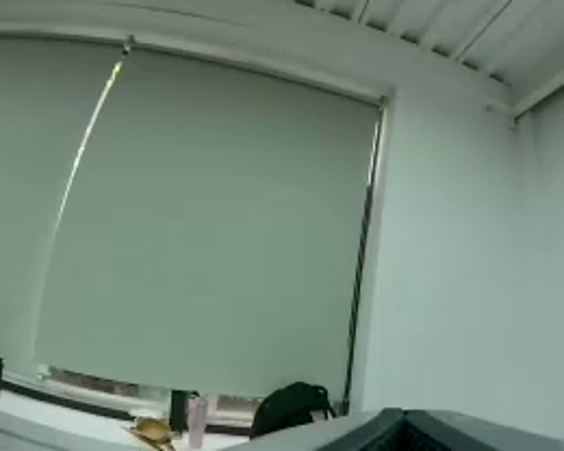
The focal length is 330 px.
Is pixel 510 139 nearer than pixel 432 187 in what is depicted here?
No

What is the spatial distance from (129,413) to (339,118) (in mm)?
2101

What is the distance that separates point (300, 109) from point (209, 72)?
62.2 cm

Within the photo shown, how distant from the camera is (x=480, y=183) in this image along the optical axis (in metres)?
1.830

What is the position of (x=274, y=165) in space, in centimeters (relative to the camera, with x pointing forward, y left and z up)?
(195.9, 5.0, 34.7)

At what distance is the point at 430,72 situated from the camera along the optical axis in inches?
75.27

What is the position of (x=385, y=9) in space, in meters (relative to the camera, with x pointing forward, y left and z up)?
(1.810, -0.552, 1.371)

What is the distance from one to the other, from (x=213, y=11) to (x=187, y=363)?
1988 mm

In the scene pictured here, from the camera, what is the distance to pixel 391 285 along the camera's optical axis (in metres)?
1.621

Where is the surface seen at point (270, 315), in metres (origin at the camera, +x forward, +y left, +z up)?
(1.755, 0.076, -0.477)

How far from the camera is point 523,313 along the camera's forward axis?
1.611 m

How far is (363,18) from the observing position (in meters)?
1.908

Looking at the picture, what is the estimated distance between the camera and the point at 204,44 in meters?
2.056

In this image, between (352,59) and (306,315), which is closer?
(306,315)

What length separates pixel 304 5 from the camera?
1.952 meters

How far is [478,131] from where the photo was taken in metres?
1.936

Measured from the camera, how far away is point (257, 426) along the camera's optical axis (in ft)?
4.699

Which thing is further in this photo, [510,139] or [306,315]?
[510,139]

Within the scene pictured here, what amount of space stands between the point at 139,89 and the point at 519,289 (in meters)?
2.672

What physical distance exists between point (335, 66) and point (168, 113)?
1.038 m

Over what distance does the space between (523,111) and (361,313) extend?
74.12 inches
